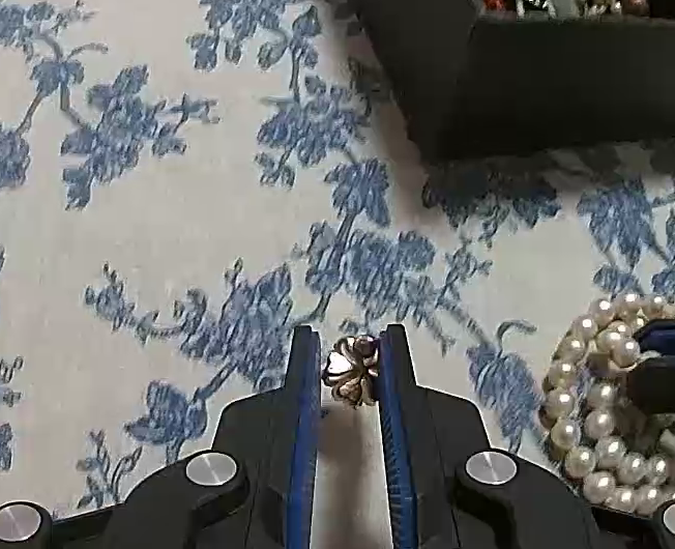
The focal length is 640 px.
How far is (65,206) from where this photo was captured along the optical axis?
0.163 meters

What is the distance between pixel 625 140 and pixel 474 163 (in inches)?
2.55

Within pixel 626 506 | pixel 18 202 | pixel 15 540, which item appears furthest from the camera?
pixel 18 202

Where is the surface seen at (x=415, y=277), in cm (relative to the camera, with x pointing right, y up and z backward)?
(2.1, -0.1, -17.0)

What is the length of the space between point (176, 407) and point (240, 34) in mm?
132

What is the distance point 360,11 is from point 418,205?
8.5 centimetres

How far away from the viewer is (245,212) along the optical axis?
17.2 cm

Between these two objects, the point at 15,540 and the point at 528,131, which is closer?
the point at 15,540

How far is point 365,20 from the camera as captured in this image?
0.708 ft

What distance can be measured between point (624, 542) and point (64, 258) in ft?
0.463

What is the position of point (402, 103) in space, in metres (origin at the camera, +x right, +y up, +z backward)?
(0.021, 0.054, -0.198)

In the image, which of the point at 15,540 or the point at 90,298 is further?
the point at 90,298

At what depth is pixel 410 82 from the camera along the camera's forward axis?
7.44 inches

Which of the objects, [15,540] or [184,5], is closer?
[15,540]

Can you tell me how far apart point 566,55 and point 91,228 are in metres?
0.138

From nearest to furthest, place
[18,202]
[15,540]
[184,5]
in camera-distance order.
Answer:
[15,540], [18,202], [184,5]

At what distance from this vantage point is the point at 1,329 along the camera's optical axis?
0.142 m

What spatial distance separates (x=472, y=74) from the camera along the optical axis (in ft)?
0.518

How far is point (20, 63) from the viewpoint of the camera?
0.186m

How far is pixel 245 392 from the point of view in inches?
5.79

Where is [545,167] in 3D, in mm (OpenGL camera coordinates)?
(68, 34, -199)

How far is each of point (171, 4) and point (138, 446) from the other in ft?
0.516

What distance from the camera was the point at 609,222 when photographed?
0.191 m
